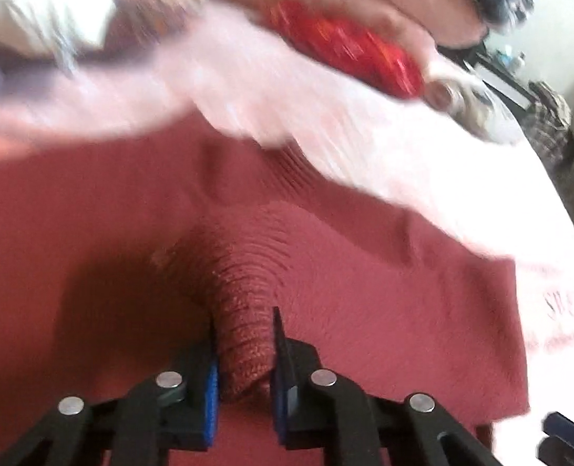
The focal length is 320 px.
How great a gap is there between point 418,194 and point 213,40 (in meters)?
0.354

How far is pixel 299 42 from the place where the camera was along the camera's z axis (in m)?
0.454

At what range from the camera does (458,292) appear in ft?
0.817

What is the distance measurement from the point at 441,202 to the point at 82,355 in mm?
370

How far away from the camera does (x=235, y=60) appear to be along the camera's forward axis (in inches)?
15.24

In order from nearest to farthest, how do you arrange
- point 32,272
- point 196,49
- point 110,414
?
1. point 110,414
2. point 32,272
3. point 196,49

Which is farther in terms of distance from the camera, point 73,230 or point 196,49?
point 196,49

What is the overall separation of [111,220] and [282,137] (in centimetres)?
18.9

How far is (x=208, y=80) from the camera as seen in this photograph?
34.3 centimetres

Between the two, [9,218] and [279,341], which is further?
[9,218]

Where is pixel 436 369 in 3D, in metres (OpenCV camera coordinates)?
(0.111, 0.097, 0.201)

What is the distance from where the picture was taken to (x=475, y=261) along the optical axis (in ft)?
0.900

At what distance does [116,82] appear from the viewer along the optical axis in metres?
0.294

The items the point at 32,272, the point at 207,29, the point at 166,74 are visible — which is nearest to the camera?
the point at 32,272

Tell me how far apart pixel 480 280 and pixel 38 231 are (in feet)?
1.193

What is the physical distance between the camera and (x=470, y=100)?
487 millimetres

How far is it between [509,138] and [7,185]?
2.531 ft

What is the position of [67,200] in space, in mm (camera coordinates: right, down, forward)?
(-158, -24, 193)

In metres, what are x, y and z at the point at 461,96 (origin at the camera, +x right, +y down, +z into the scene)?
(0.325, -0.242, 0.488)

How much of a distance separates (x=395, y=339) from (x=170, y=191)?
0.192m

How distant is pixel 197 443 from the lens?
0.206 feet

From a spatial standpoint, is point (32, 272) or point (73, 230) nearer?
point (32, 272)

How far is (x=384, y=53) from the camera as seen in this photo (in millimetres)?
459
